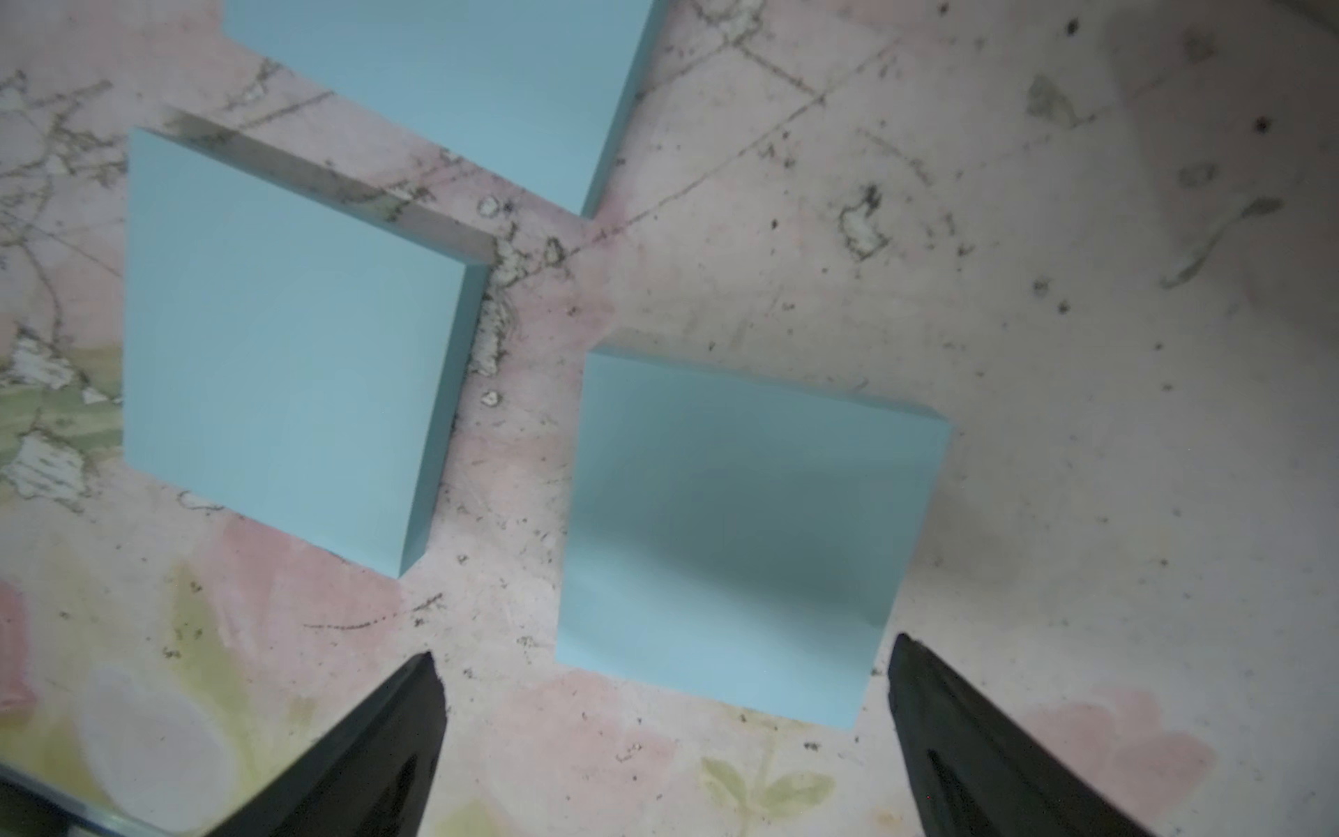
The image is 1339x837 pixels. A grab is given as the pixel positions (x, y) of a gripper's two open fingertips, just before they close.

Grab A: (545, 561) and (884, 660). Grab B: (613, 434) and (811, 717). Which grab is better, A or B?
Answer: A

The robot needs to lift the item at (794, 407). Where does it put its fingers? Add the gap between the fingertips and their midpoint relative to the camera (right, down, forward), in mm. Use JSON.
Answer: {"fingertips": [[551, 499], [913, 577]], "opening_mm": 90, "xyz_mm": [16, 29, 115]}

